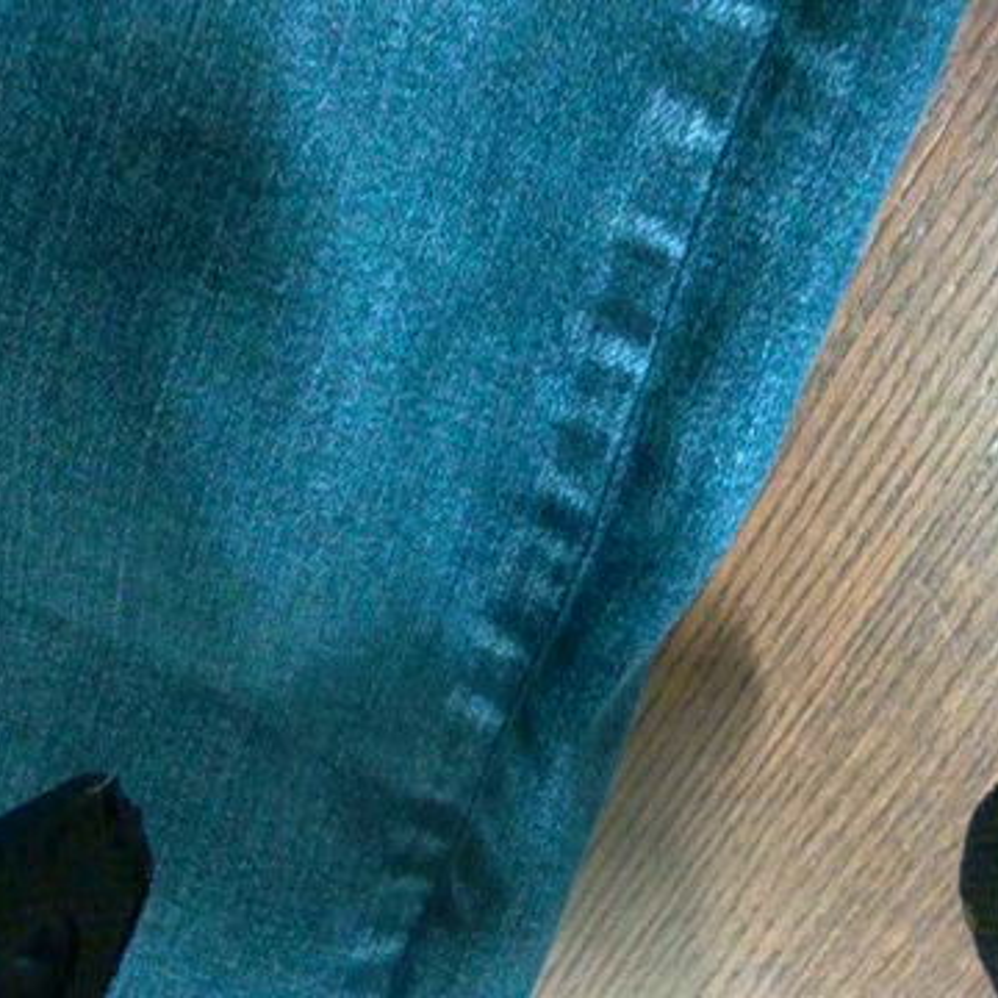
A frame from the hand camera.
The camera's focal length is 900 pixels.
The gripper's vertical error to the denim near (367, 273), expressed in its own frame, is 47 millimetres up.
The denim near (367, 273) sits 76 millimetres from the gripper's fingertips.
